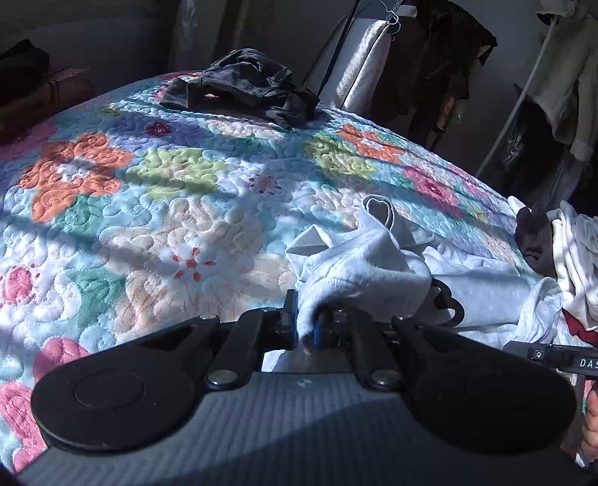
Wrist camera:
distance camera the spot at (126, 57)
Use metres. 0.699
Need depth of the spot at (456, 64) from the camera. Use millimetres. 767
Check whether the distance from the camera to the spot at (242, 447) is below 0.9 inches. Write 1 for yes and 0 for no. 0
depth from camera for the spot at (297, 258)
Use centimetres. 26.9
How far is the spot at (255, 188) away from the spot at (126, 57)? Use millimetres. 873
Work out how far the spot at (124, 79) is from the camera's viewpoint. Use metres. 0.740
